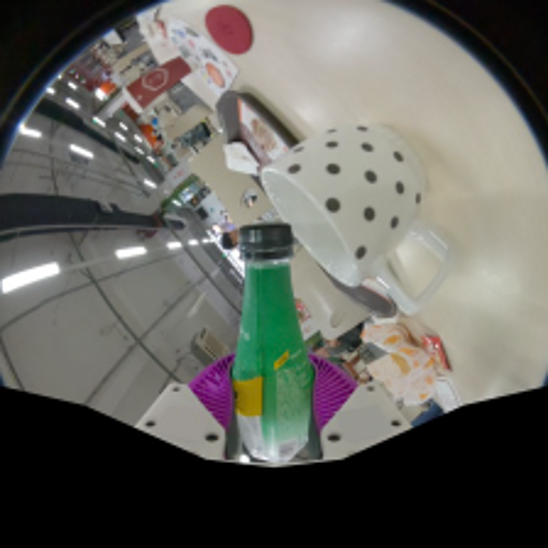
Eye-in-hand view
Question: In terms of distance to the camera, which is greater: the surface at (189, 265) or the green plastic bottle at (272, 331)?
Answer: The surface at (189, 265) is the more distant one.

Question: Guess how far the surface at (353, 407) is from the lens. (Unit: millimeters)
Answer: 74 millimeters from the camera.

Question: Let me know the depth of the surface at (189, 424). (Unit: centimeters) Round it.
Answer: Its depth is about 6 centimeters.

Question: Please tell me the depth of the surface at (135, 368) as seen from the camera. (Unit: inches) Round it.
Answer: The depth is 110 inches.

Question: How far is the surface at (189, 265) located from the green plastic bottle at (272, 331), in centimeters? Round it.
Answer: My estimate is 718 centimeters.

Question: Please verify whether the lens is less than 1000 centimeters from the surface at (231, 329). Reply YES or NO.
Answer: YES

